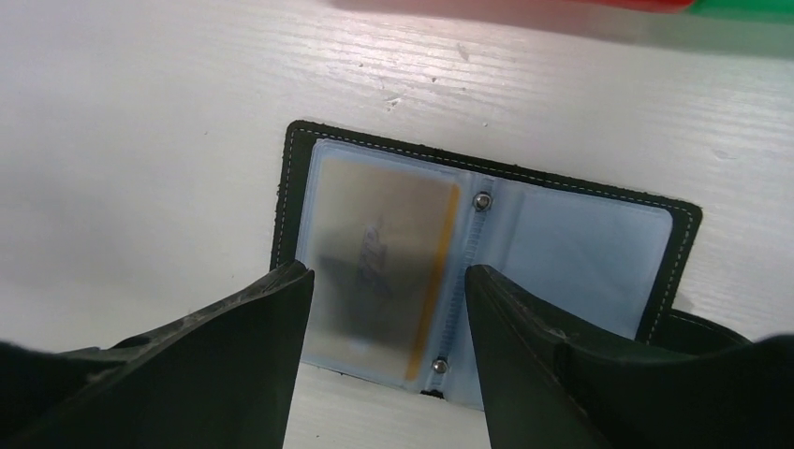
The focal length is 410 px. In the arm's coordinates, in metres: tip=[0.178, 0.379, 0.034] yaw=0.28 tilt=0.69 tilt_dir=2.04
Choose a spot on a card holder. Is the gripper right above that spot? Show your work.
Card holder: at (398, 212)
Where the gripper would land: (392, 261)
Error right in the picture ≈ 0.001 m
Error up in the picture ≈ 0.019 m
Picture right, in the arm's axes = (cos(yaw), sin(yaw)) = (cos(0.28), sin(0.28)) = (0.961, 0.276)
Picture up, in the arm's axes = (-sin(yaw), cos(yaw)) = (-0.276, 0.961)
Move = error right · picture right + error up · picture up = 0.001 · (0.961, 0.276) + 0.019 · (-0.276, 0.961) = (-0.004, 0.019) m
Target = tip + move = (0.178, 0.379) + (-0.004, 0.019) = (0.174, 0.398) m
Distance to move = √((-0.004)² + 0.019²) = 0.019 m
Lined up (within 0.02 m)? 0.019 < 0.02, so yes
